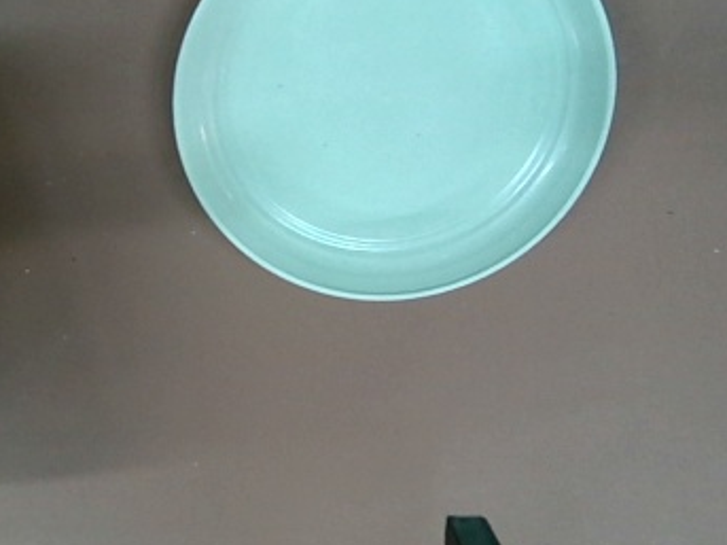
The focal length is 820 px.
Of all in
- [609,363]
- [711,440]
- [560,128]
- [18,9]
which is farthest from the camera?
[711,440]

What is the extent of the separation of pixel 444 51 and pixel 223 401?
9.29 inches

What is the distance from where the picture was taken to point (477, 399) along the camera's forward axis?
0.50 metres

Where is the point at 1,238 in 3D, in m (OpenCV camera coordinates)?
(-0.190, -0.017, 0.411)

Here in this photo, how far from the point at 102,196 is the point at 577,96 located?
0.23 m

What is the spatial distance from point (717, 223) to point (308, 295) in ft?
0.71

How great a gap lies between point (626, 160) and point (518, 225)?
0.06 metres

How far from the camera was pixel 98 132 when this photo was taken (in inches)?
15.26

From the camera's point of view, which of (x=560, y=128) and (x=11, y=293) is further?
(x=11, y=293)

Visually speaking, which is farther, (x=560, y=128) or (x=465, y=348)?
(x=465, y=348)

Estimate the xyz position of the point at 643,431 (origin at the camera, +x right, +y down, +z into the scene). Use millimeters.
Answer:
(165, 94, 521)

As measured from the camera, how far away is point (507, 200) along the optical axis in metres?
0.42

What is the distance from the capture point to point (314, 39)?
0.37m

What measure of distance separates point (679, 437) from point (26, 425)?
0.39 meters

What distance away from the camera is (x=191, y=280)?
0.44m

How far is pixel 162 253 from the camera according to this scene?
0.43 metres

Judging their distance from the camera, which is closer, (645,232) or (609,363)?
(645,232)

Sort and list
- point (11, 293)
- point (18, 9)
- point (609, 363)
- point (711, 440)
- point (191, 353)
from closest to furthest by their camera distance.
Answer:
point (18, 9)
point (11, 293)
point (191, 353)
point (609, 363)
point (711, 440)

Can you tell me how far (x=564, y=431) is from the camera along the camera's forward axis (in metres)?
0.52

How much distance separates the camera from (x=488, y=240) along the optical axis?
1.381 ft

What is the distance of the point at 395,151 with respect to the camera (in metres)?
0.40

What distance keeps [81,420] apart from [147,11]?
0.25 metres

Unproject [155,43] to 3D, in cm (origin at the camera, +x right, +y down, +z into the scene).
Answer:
(-9.7, -10.7, 36.9)
